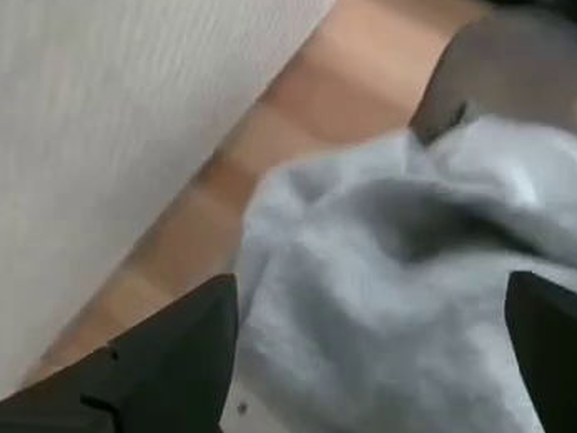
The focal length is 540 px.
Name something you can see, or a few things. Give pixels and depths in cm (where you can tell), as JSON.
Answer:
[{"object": "basket wall", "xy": [39, 100], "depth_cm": 13.7}, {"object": "grey cloth", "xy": [453, 318]}]

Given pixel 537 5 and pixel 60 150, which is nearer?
pixel 60 150

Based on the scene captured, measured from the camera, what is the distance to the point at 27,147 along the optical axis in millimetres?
143

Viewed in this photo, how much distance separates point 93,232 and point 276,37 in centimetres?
10.3

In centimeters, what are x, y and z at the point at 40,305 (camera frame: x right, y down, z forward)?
(-8.4, 3.0, 19.2)

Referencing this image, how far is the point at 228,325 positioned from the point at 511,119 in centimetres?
16.0

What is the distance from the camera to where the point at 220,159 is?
23.1 cm

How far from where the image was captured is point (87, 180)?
0.172 meters

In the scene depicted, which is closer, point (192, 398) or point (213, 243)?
point (192, 398)

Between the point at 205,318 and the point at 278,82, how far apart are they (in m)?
0.169

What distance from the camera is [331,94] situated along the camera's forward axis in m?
0.233

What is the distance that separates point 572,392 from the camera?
80 millimetres

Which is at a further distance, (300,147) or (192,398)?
(300,147)

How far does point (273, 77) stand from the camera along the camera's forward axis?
0.779 ft

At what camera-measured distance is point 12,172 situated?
0.145 metres

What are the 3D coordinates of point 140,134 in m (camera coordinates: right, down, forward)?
(-0.048, -0.027, 0.180)

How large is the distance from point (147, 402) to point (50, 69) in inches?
3.88

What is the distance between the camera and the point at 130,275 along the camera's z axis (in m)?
0.224
